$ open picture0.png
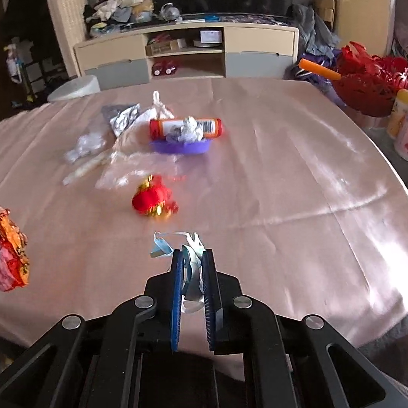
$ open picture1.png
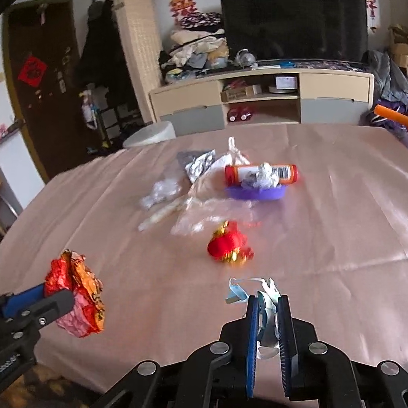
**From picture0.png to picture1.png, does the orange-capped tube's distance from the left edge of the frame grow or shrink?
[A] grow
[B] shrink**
[A]

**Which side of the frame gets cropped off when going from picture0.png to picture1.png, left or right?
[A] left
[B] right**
[B]

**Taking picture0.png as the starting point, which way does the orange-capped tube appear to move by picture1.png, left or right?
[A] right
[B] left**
[A]

